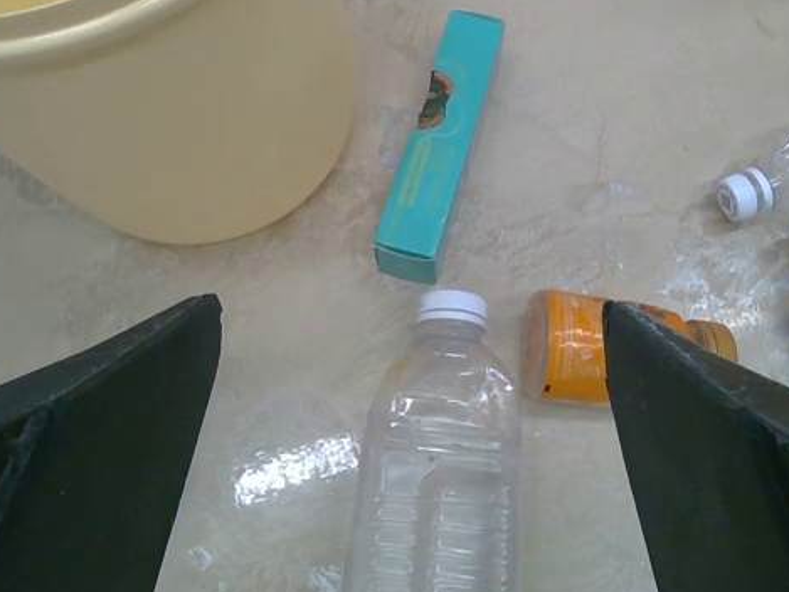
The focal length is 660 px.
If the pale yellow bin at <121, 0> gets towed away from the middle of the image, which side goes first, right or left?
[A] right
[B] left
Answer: [B] left
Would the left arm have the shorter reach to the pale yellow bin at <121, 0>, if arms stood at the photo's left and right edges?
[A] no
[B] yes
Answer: [B] yes
